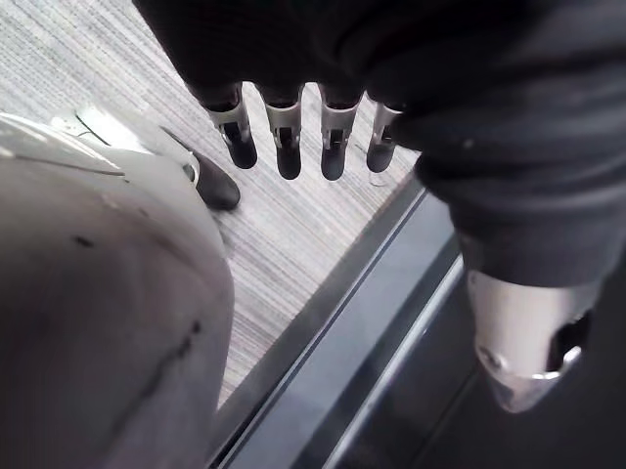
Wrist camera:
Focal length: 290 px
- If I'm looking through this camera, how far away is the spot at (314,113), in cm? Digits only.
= 61.0
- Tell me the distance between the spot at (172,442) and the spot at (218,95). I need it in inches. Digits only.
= 5.4
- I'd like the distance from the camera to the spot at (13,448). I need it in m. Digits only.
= 0.066
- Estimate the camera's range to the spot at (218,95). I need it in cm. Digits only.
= 10.5
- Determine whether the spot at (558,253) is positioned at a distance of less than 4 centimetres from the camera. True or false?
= False
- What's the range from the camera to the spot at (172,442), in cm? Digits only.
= 12.2
